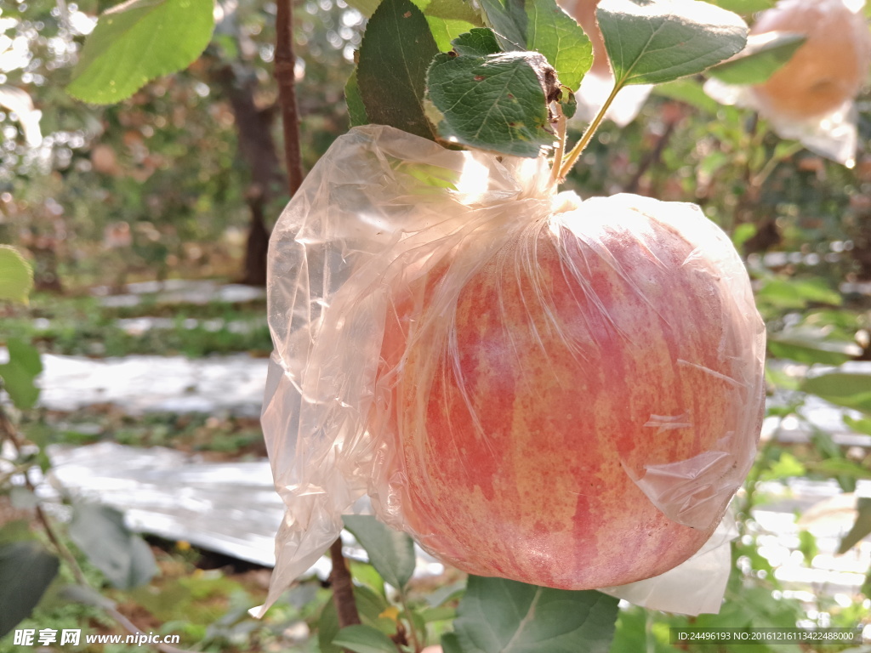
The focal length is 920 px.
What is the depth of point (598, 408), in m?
0.193
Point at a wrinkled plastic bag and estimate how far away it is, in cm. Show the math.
Pixel: (433, 251)
Edge pixels: (269, 292), (760, 414)
Apparent size = √((760 - 269)² + (414 - 292)²) = 506 px
Physical size ≈ 12.6 cm
Depth = focal length · physical size / apparent size = 920 · 12.6 / 506 = 22.9 cm
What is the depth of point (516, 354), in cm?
19.7
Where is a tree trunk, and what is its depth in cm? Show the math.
Pixel: (255, 160)
Edge pixels: (241, 65), (264, 284)
Apparent size = √((264 - 241)² + (284 - 65)²) = 220 px
Physical size ≈ 51.3 cm
Depth = focal length · physical size / apparent size = 920 · 51.3 / 220 = 214.5 cm
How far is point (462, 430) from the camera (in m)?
0.202
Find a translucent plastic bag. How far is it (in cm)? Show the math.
Pixel: (566, 383)
Edge pixels: (269, 286), (754, 452)
Apparent size = √((754 - 269)² + (452 - 286)²) = 513 px
Physical size ≈ 11.7 cm
Depth = focal length · physical size / apparent size = 920 · 11.7 / 513 = 21.0 cm
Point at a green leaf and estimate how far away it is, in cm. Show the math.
Pixel: (492, 98)
Edge pixels: (431, 65), (554, 137)
Apparent size = √((554 - 431)² + (137 - 65)²) = 143 px
Physical size ≈ 2.7 cm
Depth = focal length · physical size / apparent size = 920 · 2.7 / 143 = 17.4 cm
